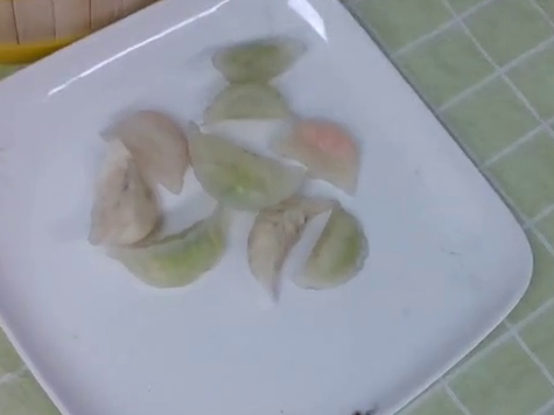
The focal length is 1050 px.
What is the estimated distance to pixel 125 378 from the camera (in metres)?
0.479

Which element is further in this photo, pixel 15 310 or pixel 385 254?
pixel 385 254

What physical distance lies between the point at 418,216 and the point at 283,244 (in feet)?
0.242

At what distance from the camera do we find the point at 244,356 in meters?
0.492

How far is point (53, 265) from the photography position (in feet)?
1.623

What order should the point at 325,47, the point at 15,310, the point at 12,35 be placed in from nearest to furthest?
the point at 15,310
the point at 12,35
the point at 325,47

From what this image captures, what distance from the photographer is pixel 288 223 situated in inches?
20.38

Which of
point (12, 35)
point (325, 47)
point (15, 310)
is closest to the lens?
point (15, 310)

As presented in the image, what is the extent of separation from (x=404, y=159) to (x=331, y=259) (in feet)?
0.236

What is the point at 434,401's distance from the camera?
1.649 ft

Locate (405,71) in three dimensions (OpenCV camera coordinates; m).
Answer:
(0.070, -0.075, 0.577)

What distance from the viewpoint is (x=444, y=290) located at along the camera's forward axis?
1.710 feet

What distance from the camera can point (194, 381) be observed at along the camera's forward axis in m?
0.483

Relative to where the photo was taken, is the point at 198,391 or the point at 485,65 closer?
the point at 198,391

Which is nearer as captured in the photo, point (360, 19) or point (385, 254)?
point (385, 254)

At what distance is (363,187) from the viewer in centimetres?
53.7

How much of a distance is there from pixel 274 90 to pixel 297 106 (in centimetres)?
1.5

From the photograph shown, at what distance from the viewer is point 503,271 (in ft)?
1.733

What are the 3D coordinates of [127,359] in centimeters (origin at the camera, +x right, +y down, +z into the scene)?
(-6.8, 7.0, 48.3)

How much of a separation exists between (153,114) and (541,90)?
0.218 m

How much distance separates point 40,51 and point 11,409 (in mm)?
181

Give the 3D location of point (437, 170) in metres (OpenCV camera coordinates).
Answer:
(0.084, -0.019, 0.545)

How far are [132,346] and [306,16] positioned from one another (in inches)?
7.92
